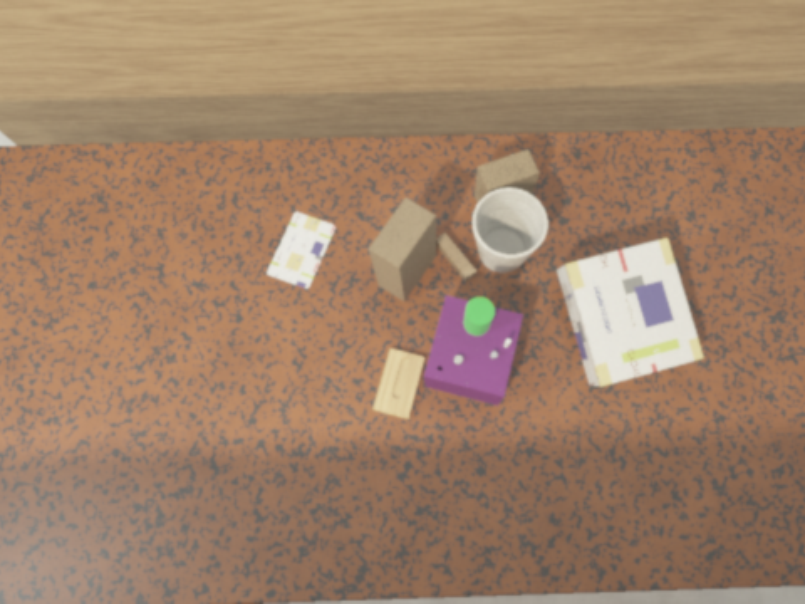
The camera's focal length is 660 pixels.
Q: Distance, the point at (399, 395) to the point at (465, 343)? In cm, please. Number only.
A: 10.7
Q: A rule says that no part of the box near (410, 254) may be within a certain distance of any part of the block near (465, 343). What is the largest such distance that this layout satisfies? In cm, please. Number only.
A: 4.7
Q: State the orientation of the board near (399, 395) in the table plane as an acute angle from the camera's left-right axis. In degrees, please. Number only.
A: 75
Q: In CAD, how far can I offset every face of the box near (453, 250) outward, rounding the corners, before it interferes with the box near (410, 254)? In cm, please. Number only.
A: 0.9
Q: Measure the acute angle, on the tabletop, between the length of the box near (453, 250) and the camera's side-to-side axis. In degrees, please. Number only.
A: 54
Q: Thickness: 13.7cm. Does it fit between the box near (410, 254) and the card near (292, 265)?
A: nope
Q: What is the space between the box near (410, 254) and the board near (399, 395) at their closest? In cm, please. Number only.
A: 5.9
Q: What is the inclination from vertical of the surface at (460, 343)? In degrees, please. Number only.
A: 90
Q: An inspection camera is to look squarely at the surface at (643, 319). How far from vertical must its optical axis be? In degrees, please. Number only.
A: 11
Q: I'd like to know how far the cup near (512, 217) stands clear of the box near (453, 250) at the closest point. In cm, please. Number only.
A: 1.4
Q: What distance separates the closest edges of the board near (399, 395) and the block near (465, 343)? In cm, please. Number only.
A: 0.9
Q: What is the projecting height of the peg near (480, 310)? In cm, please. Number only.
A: 4.7
